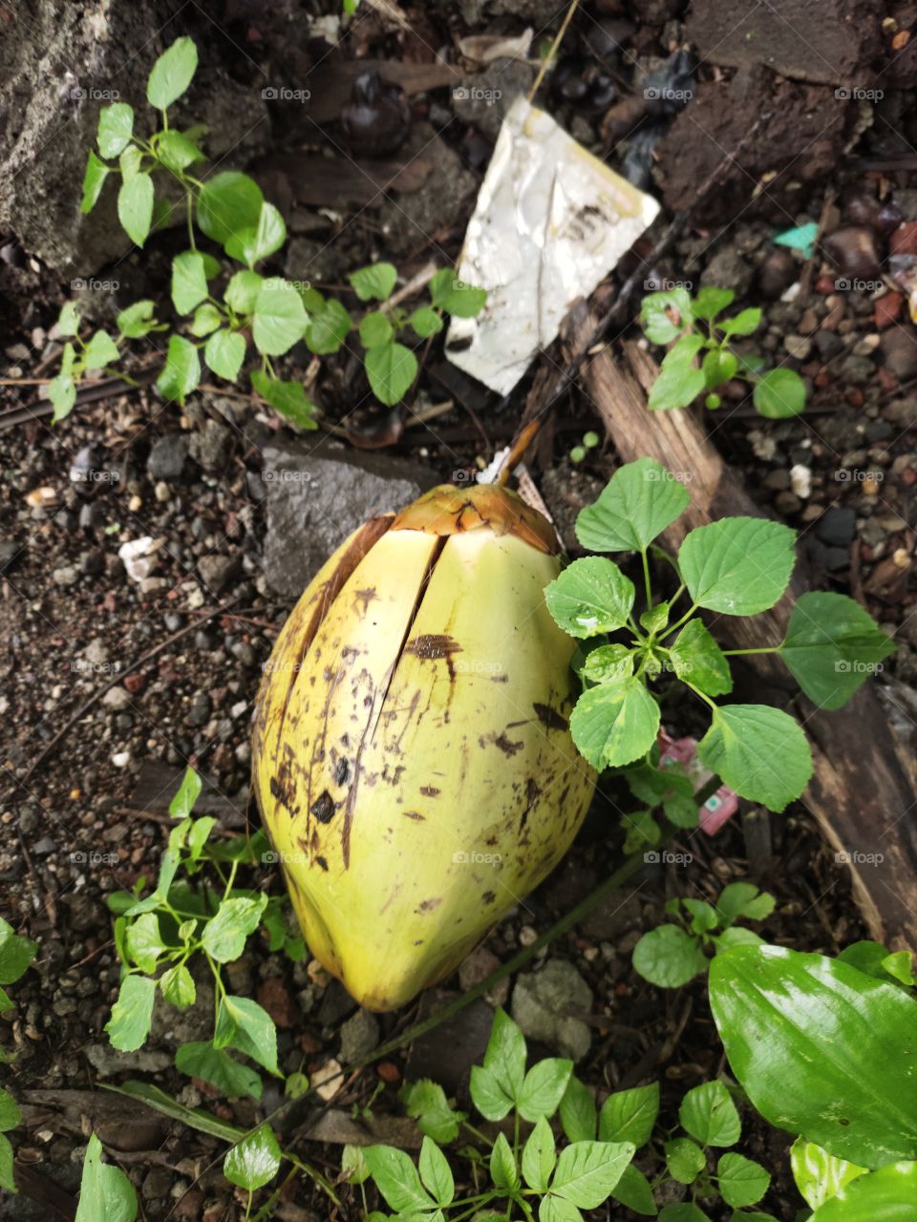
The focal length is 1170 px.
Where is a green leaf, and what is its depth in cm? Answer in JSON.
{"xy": [833, 646], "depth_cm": 47.7}
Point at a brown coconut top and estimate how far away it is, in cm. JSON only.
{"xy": [479, 515], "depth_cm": 48.7}
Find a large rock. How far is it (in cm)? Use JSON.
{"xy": [326, 505], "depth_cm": 60.1}
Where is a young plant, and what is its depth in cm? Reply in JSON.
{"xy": [244, 286], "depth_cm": 53.0}
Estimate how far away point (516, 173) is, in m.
0.64
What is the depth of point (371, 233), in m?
0.65
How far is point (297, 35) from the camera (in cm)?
62.1
